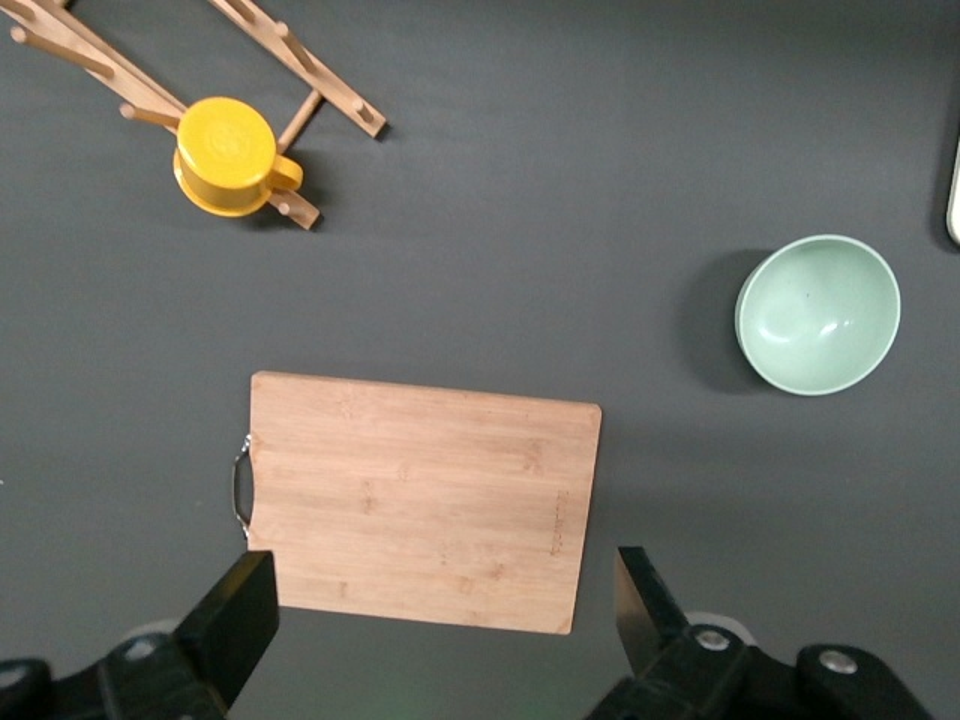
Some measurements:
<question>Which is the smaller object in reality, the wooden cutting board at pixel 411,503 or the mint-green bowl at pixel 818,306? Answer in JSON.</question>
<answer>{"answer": "mint-green bowl"}</answer>
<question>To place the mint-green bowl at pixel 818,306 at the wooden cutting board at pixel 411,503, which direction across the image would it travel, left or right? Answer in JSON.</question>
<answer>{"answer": "left"}</answer>
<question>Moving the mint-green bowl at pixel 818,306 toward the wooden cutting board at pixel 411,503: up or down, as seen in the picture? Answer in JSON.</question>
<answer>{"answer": "down"}</answer>
